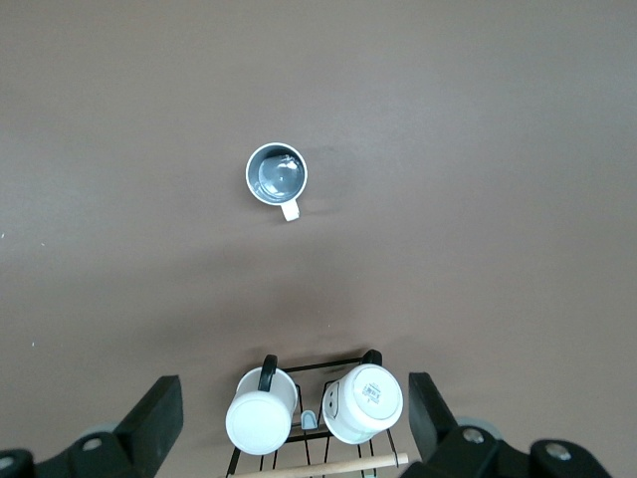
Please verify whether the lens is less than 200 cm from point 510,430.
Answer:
yes
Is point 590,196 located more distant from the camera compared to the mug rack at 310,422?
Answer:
yes
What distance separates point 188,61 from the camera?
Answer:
58.0 cm
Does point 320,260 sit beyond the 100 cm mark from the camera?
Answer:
no
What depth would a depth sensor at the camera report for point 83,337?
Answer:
64.4 cm
